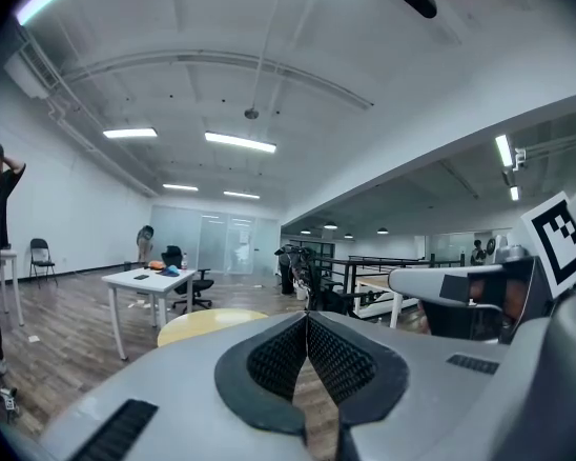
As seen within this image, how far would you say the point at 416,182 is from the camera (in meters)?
4.158

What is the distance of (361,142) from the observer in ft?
7.489

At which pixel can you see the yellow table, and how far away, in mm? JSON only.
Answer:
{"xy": [205, 323], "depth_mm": 739}

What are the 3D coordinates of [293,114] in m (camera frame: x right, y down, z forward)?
(0.065, -2.348, 2.817)

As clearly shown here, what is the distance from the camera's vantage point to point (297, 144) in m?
3.836

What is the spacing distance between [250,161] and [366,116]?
3.736 m

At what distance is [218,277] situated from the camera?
17.110 feet

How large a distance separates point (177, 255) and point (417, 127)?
13.311ft

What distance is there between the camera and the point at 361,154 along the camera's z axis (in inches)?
88.96

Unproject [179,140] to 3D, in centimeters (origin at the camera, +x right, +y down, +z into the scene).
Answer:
(-311.1, -251.3, 377.9)

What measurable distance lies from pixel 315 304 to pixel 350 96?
296.5 cm

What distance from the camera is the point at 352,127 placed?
2526 millimetres

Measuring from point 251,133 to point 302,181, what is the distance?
2.116 meters

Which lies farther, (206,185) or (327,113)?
(206,185)

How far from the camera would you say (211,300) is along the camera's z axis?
2.972 meters

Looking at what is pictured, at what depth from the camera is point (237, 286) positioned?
4.308 meters

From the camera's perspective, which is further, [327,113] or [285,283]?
[285,283]
